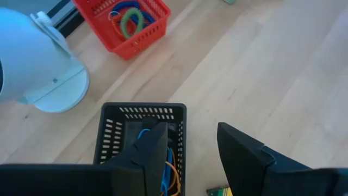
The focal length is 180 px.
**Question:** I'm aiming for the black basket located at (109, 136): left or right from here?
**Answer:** left

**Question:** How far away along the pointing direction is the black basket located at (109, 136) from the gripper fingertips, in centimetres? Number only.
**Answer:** 11.3

